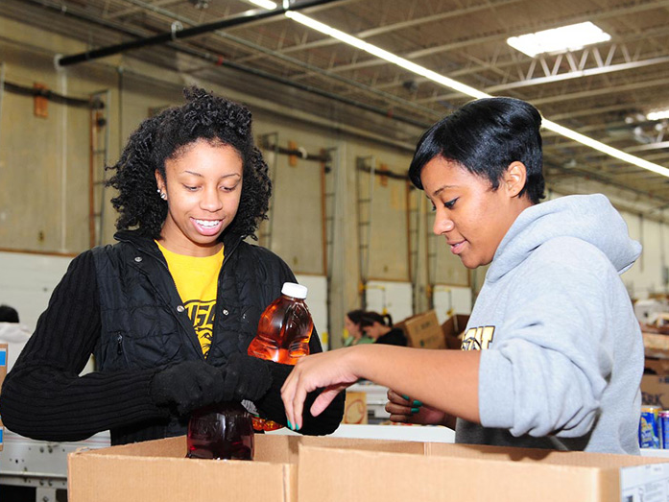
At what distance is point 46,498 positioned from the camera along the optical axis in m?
3.56

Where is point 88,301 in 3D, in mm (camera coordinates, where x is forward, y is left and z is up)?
(1591, 454, -94)

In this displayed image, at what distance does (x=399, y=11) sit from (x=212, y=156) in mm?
9624

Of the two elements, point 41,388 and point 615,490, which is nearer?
point 615,490

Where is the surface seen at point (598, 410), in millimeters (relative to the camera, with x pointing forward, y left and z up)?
(1192, -361, -218)

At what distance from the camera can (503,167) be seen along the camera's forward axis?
57.1 inches

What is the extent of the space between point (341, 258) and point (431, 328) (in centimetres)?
598

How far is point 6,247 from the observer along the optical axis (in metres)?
8.91

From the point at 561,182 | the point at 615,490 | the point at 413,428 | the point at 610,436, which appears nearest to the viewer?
the point at 615,490

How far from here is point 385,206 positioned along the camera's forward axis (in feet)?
49.8

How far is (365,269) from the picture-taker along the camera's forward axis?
14381 millimetres

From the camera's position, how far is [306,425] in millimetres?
1603

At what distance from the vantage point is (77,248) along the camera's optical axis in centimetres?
975

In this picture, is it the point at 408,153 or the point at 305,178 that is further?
the point at 408,153

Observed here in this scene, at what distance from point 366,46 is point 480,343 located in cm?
865

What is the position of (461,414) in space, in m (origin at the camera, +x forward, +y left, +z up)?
(1.00, -0.15, -0.19)

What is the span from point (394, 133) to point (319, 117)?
7.46 feet

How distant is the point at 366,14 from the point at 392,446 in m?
10.2

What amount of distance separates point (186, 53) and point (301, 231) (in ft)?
10.6

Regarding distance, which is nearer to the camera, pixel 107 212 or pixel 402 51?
pixel 107 212

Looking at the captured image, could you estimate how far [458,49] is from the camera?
40.0ft

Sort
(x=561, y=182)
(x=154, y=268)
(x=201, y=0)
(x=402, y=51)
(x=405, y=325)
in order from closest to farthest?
(x=154, y=268) < (x=405, y=325) < (x=201, y=0) < (x=402, y=51) < (x=561, y=182)

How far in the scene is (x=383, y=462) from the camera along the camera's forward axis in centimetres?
96
